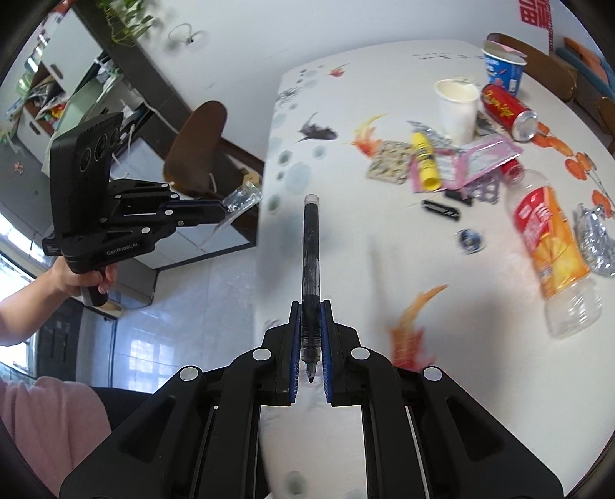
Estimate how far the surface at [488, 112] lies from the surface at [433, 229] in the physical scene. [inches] 11.3 in.
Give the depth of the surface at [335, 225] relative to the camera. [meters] 0.294 m.
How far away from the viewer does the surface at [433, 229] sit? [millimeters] 242 mm.
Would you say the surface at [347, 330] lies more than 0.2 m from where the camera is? No.
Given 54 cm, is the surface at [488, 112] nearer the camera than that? Yes.
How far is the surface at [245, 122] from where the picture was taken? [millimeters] 977 mm.
